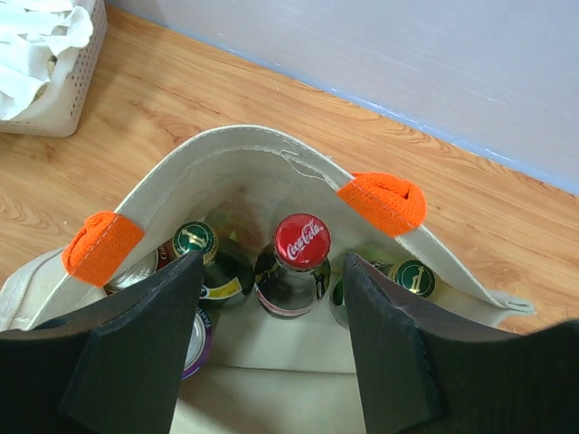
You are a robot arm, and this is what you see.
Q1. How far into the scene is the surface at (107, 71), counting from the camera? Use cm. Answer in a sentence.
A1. Looking through the camera, the surface at (107, 71) is about 48.4 cm away.

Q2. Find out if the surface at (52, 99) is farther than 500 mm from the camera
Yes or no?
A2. no

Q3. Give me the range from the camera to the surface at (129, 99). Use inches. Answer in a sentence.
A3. The distance between the lens and the surface at (129, 99) is 18.5 in.

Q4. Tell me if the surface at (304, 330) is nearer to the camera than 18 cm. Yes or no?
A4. no

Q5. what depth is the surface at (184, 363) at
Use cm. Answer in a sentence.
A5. The z-distance from the camera to the surface at (184, 363) is 12.5 cm.

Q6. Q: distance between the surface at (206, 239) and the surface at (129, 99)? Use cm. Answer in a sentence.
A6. Between the surface at (206, 239) and the surface at (129, 99), the distance is 34.0 cm.

